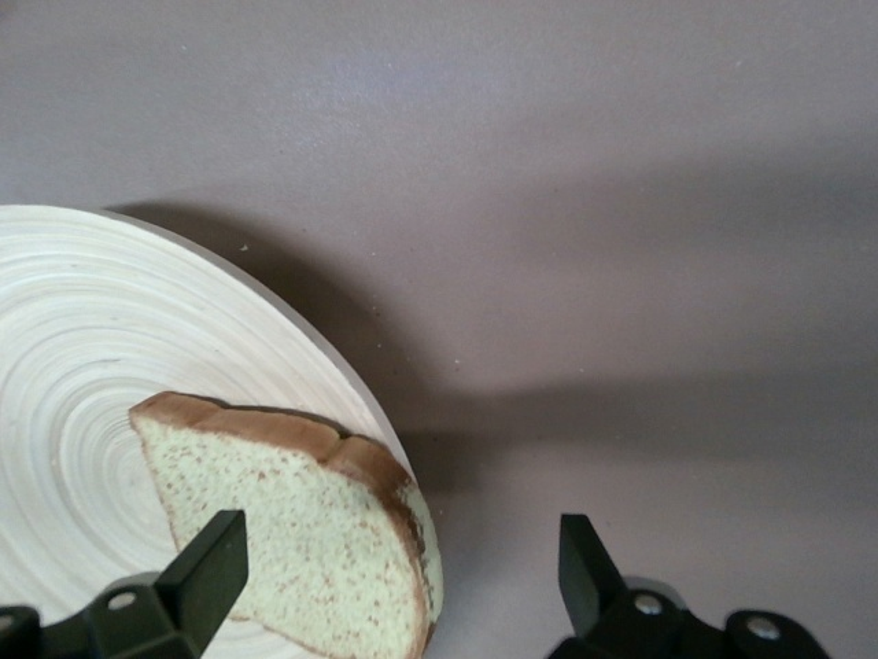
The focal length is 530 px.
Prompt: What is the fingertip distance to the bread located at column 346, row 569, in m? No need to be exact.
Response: about 0.07 m

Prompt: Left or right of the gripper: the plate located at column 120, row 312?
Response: left

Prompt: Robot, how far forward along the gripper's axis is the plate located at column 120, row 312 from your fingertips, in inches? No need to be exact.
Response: about 3 in

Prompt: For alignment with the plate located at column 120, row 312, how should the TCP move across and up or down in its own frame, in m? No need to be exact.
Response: 0.13 m to the left, then 0.06 m up

